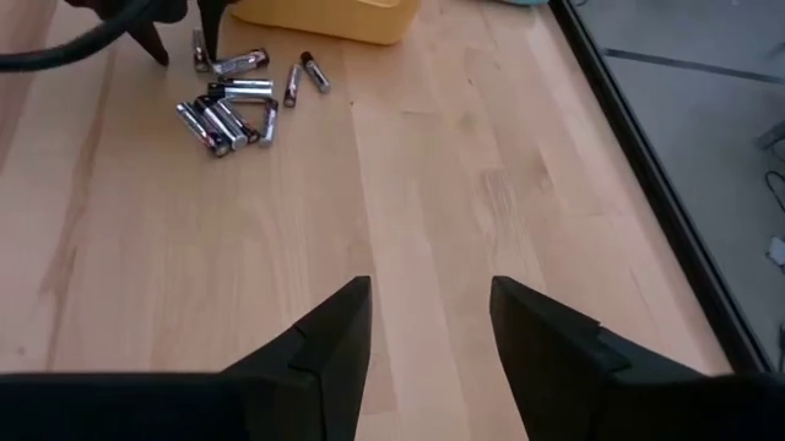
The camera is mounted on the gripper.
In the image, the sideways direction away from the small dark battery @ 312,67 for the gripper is right.
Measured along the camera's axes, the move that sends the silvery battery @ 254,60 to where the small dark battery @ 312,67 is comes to 47 millimetres right, 1 millimetre down and 15 millimetres forward.
